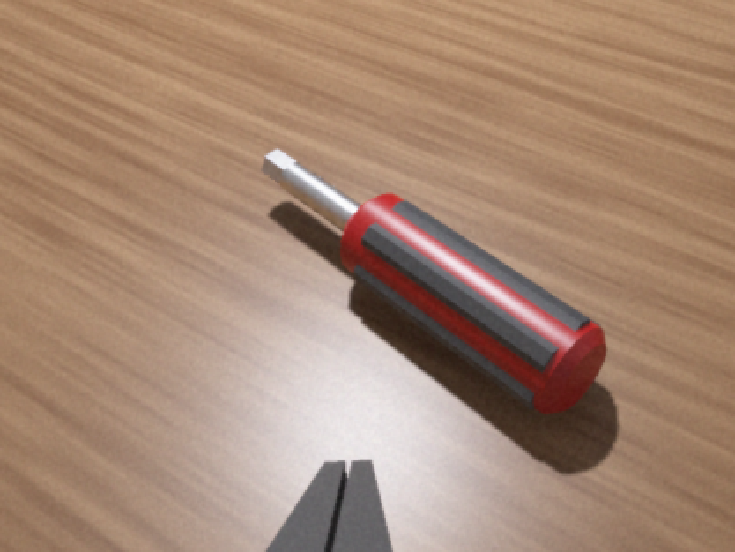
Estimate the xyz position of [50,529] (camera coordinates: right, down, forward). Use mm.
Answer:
(-75, 61, 207)

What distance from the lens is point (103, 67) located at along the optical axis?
1.124 feet

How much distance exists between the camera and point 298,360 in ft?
0.773

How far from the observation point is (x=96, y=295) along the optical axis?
0.258 meters

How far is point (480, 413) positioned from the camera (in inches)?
8.63

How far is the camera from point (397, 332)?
0.240 m

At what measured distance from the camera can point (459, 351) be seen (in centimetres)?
21.7

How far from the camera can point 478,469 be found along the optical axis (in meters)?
0.208

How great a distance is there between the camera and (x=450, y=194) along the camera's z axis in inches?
10.93
